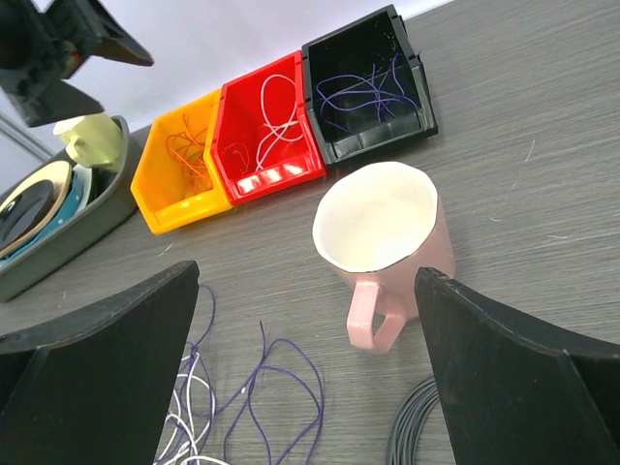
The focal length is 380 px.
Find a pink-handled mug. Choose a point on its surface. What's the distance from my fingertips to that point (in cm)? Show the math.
Where the fingertips would meet: pixel (304, 277), depth ~ 14.9 cm
Pink-handled mug: pixel (380, 228), depth ~ 28.4 cm
Ahead = object depth - fingertip depth = 28.4 - 14.9 = 13.5 cm
Right of the fingertips ~ 5.4 cm
Down from the fingertips ~ -2.1 cm
Distance = sqrt(ahead**2 + right**2 + down**2) = sqrt(13.5**2 + 5.4**2 + (-2.1)**2) = 14.7 cm
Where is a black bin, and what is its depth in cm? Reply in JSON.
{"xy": [369, 52], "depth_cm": 47.4}
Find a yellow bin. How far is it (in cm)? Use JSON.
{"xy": [162, 179], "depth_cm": 51.5}
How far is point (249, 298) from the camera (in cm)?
39.3
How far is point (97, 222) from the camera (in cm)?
55.4
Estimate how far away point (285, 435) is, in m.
0.30
